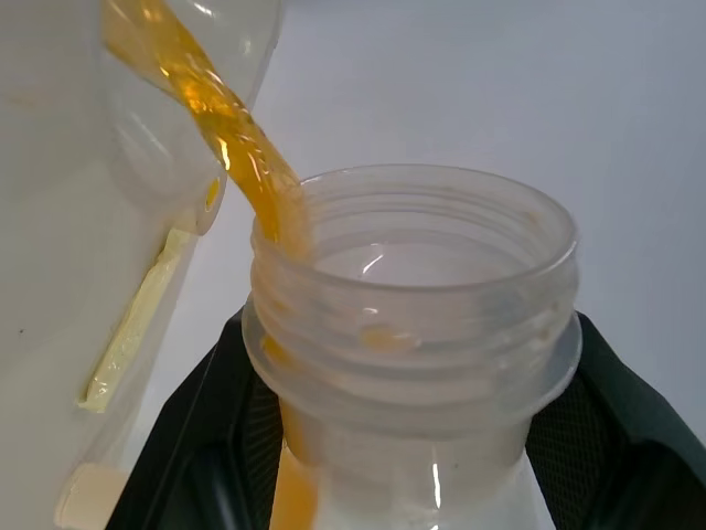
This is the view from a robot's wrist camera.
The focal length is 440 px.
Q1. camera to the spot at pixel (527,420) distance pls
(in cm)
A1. approx. 7.2 centimeters

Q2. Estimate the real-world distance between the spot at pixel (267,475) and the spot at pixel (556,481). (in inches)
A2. approx. 1.9 inches

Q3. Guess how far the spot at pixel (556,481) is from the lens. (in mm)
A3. approx. 71 millimeters

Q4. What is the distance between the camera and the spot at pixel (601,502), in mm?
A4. approx. 64 millimeters

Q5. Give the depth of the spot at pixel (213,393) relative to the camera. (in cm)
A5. approx. 6.4 centimeters

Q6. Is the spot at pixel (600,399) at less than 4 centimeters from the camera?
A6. nope

